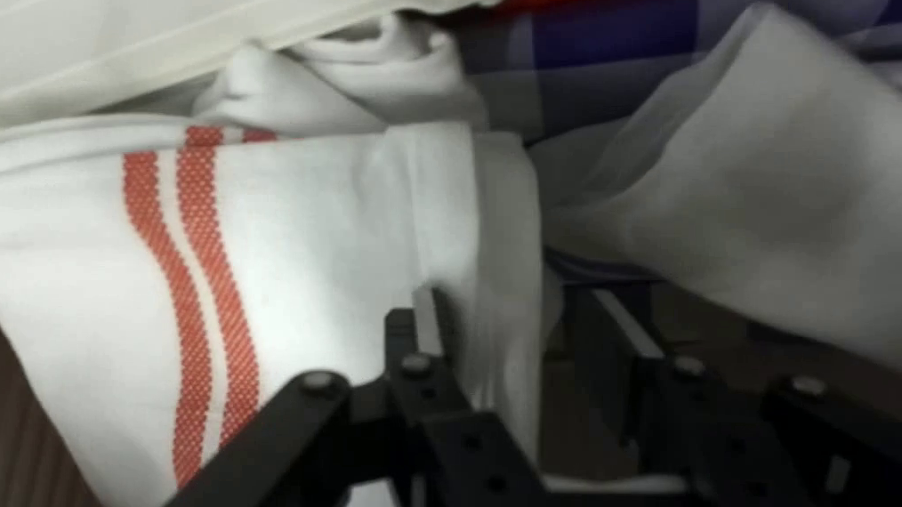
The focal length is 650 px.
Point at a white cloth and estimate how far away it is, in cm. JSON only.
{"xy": [778, 197], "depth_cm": 18.6}
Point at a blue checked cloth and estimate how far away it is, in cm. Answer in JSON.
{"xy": [569, 64], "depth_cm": 19.6}
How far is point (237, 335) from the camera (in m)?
0.184
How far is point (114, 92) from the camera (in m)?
0.196
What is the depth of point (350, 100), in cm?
18.2
